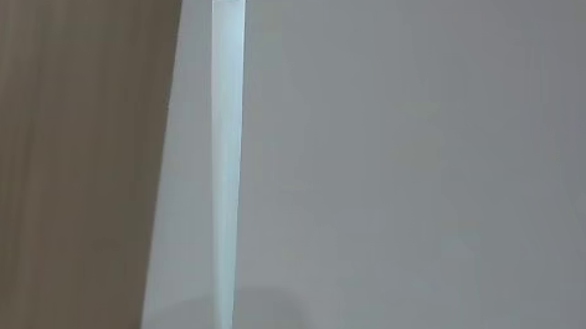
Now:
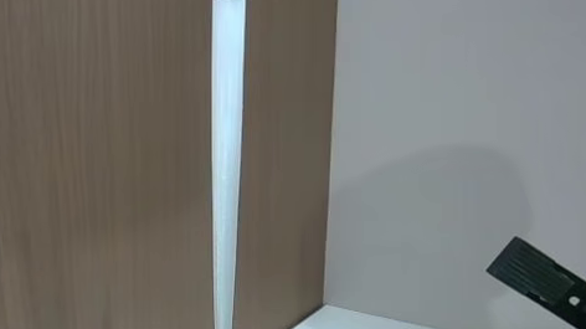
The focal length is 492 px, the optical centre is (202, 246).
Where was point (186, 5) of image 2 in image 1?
[7, 128]
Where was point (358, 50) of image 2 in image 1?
[175, 194]
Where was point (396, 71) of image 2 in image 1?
[207, 217]
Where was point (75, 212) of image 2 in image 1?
out of view
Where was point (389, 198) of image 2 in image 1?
out of view
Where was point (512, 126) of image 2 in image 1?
[298, 277]
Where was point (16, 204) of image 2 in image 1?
out of view
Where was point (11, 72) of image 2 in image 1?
out of view
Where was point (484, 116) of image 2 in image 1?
[278, 266]
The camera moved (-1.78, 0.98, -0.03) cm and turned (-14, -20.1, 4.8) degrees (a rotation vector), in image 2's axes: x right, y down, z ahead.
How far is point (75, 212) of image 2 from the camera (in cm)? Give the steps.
Match in image 1: out of view, so can't triangulate
Estimated depth ≈ 35.7 cm
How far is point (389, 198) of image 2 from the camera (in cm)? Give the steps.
Match in image 1: out of view, so can't triangulate
Estimated depth ≈ 69.2 cm
